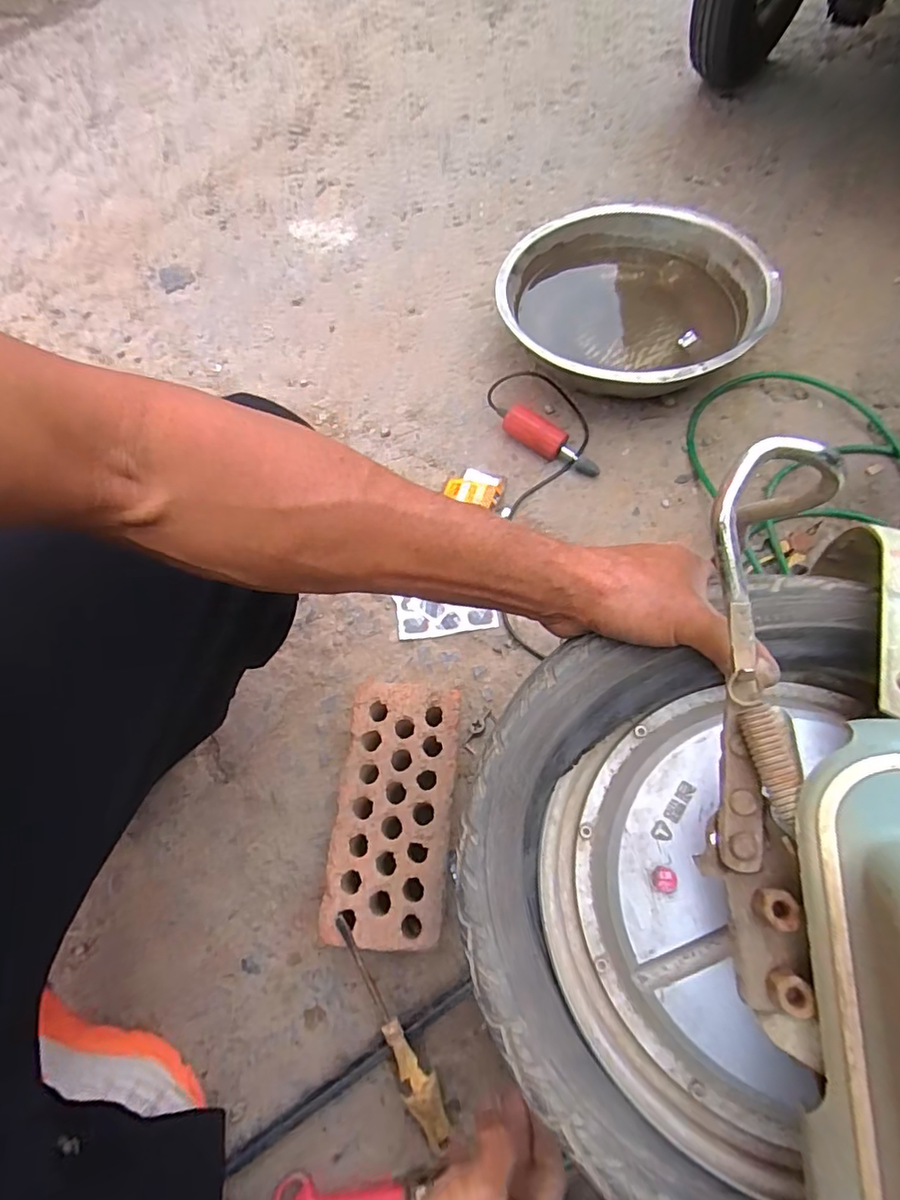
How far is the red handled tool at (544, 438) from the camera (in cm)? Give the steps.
Opposite edges: (503, 414), (598, 475)
Actual size across the line of sight ≈ 15.9 cm
Size in the image = √((598 - 503)² + (475 - 414)²) = 113 px
Focal length ≈ 550 px
Depth = focal length · actual size / size in the image = 550 · 15.9 / 113 = 77.4 cm
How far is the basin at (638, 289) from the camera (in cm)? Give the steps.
Opposite edges: (494, 300), (781, 300)
Actual size across the line of sight ≈ 43.2 cm
Size in the image = 781 - 494 = 287 px
Depth = focal length · actual size / size in the image = 550 · 43.2 / 287 = 82.8 cm
